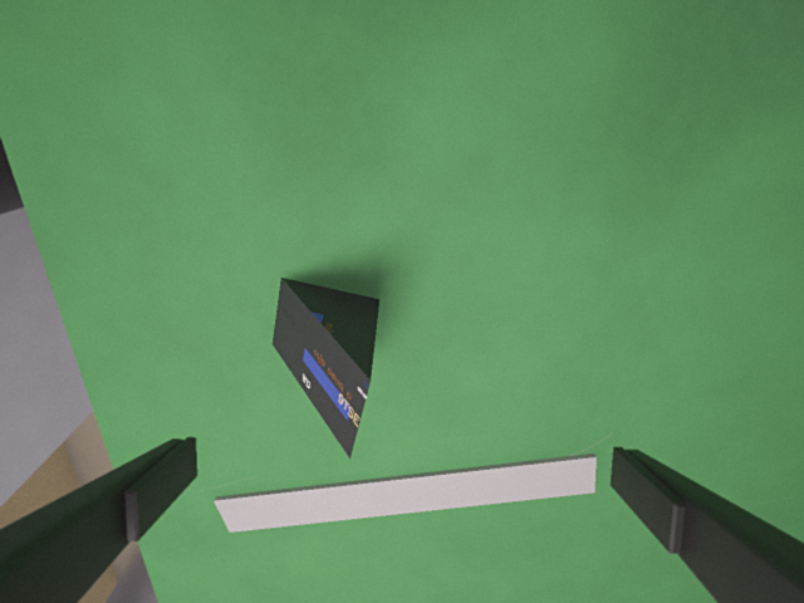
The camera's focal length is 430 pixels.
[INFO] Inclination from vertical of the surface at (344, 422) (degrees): 36
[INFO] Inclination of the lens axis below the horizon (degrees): 64
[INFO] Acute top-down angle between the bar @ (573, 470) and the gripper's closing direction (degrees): 10
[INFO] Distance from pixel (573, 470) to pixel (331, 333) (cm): 19
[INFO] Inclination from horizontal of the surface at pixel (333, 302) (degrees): 90
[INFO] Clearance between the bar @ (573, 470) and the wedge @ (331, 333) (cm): 9
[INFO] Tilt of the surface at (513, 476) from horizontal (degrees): 0
